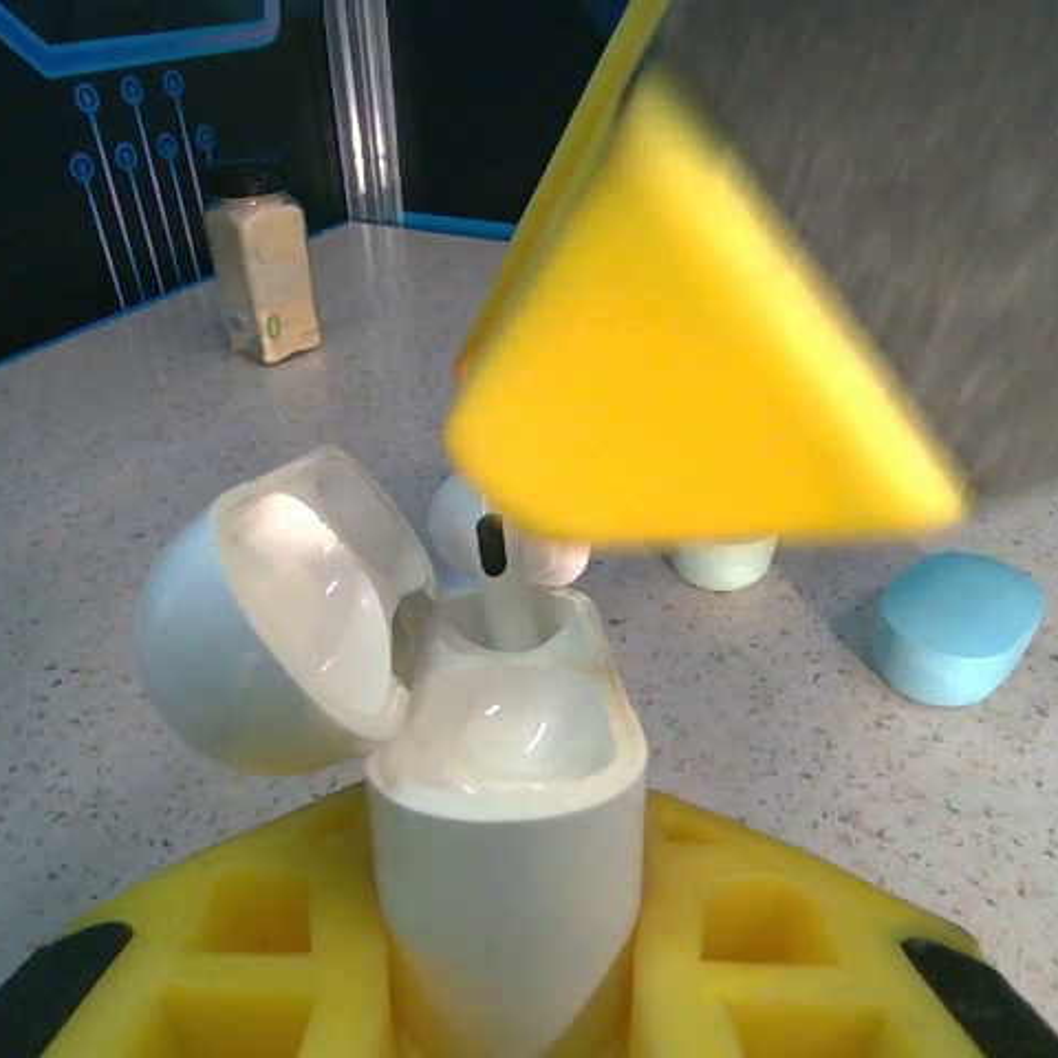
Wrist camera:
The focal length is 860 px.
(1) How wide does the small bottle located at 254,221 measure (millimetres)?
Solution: 50 mm
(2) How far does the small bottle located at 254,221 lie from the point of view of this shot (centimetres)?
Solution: 44.7 cm
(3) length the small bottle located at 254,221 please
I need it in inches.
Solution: 4.1 in
